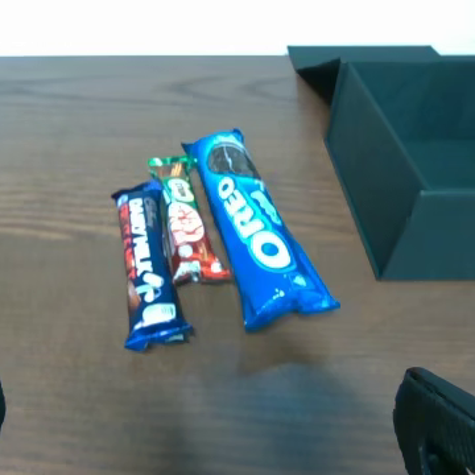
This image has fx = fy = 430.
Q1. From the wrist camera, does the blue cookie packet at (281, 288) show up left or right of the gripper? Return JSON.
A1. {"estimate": "right"}

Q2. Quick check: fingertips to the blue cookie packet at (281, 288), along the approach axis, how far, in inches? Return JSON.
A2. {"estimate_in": 5.6}

